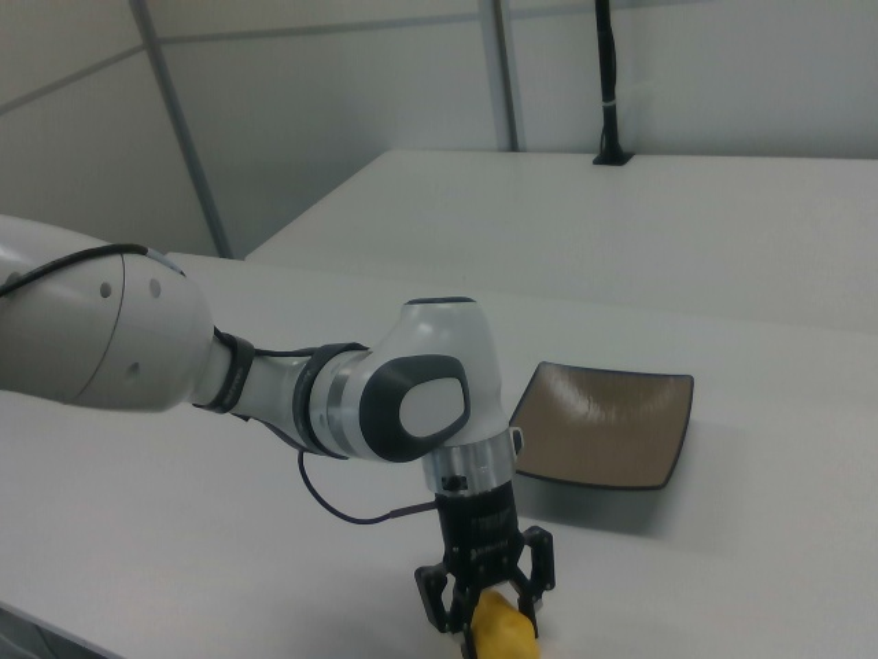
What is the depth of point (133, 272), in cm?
52.8
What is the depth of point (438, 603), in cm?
77.8
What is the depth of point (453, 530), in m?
0.776
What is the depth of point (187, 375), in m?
0.556
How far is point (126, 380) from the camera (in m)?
0.526
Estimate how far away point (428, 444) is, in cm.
69.7
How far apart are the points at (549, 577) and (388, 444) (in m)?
0.263
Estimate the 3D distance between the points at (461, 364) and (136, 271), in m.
0.301
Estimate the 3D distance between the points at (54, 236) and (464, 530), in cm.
43.9
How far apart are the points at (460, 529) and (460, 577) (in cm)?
5.3
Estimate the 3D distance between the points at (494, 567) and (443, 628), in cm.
7.3
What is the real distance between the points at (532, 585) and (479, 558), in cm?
7.5
